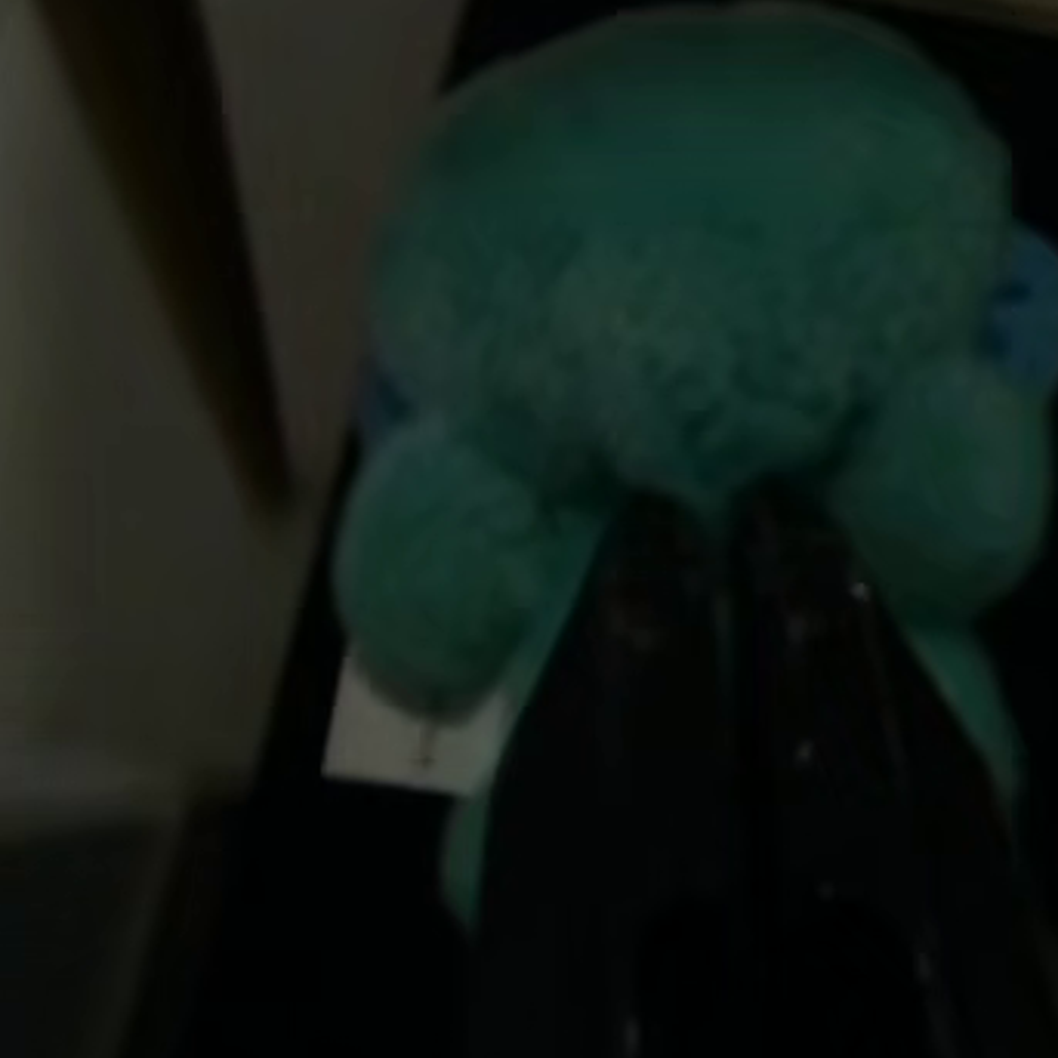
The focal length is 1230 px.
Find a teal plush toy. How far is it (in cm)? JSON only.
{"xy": [701, 251], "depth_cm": 10.9}
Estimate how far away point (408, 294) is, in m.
0.12
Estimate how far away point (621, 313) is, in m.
0.11
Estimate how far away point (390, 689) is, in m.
0.13
